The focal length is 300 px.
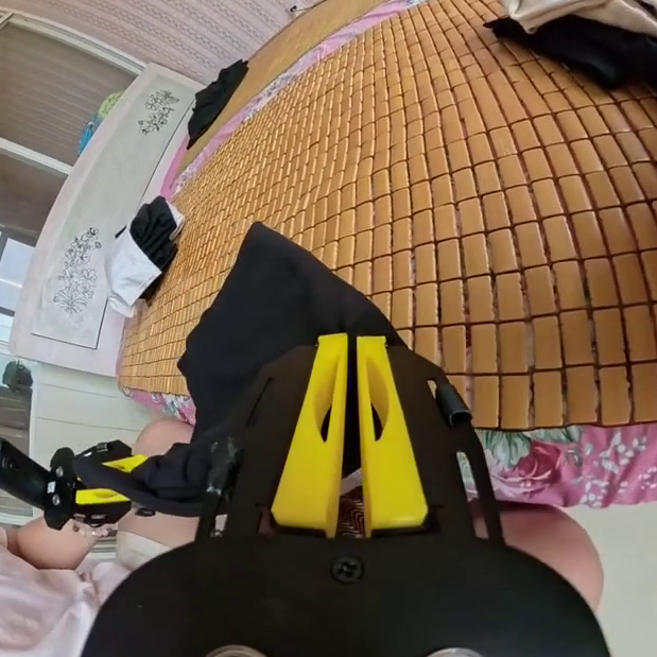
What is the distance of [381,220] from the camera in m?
0.340

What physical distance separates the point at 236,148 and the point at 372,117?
2.104ft

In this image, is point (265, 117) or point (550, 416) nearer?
point (550, 416)

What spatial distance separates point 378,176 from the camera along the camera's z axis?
363 mm

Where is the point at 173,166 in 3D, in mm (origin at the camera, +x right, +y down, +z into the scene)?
(-981, -1009, 1581)

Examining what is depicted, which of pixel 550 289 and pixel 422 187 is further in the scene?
pixel 422 187

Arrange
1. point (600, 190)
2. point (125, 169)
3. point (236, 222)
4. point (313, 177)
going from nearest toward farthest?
point (600, 190), point (313, 177), point (236, 222), point (125, 169)

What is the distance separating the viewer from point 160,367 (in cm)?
76.3

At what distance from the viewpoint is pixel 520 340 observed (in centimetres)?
20.6

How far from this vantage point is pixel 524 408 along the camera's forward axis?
0.192 meters

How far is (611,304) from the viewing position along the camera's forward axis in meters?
0.160

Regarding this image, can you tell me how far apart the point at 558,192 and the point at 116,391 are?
2018 millimetres

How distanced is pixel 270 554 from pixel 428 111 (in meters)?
0.470

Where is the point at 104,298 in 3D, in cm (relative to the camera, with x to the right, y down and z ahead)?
(-121.7, -16.6, 136.7)

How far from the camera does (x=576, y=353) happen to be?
0.173m

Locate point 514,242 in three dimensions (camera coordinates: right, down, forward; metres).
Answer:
(0.163, -0.077, 0.226)

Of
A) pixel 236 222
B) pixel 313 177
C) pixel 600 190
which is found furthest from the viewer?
pixel 236 222

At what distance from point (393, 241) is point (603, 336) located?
0.760ft

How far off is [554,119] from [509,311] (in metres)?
0.226

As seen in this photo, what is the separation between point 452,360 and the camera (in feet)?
0.800

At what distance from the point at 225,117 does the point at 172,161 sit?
2.111 feet

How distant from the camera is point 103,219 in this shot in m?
1.351

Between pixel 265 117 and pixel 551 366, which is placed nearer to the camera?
pixel 551 366
